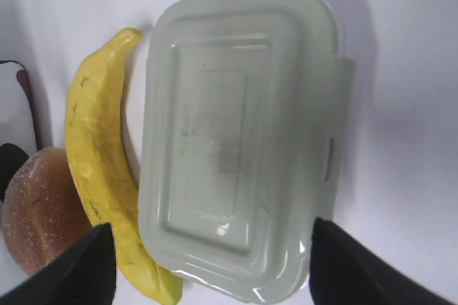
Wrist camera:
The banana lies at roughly 25.8 centimeters from the camera.
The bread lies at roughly 26.2 centimeters from the camera.
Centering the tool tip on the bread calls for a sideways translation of 11.4 centimeters to the left.
